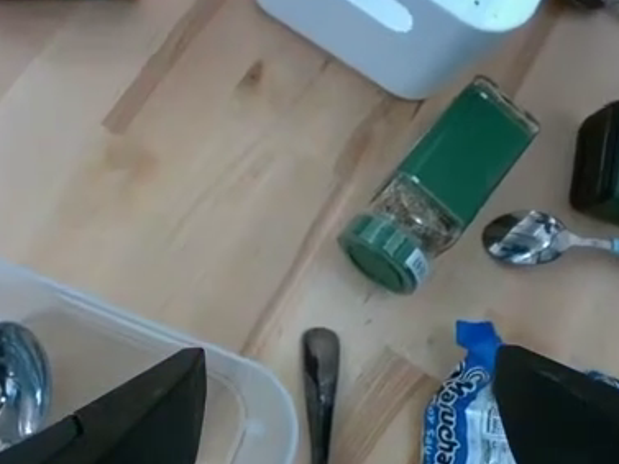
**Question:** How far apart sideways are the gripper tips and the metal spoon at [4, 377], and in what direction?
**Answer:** left 12.9 centimeters

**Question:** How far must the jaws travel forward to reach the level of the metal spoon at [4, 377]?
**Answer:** 8.6 centimeters

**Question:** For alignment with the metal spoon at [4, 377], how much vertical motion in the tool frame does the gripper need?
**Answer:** down 5.5 centimeters

